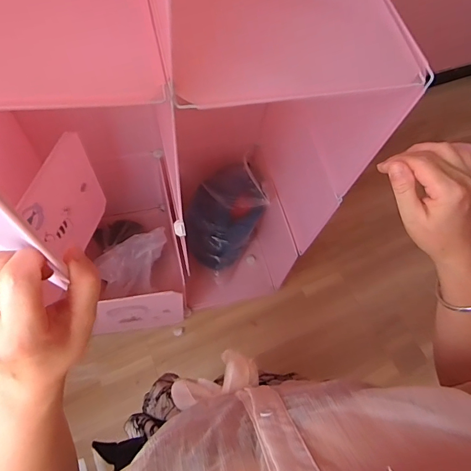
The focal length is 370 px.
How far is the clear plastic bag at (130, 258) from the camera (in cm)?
123.9
